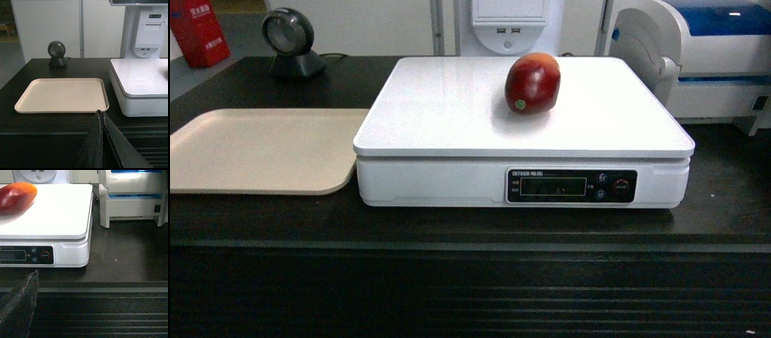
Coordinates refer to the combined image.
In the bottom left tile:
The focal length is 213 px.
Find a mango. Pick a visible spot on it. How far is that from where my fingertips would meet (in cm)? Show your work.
Where the fingertips would meet: at (122, 278), depth ≈ 10.1 cm
Mango: at (12, 198), depth ≈ 40.3 cm
Ahead = object depth − fingertip depth = 40.3 − 10.1 = 30.2 cm
Right of the fingertips ≈ -18.1 cm
Down from the fingertips ≈ -8.3 cm
Total distance = √(ahead² + right² + down²) = √(30.2² + (-18.1)² + (-8.3)²) = 36.2 cm
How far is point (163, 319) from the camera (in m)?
0.44
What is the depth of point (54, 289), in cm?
40.2
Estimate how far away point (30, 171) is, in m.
0.65
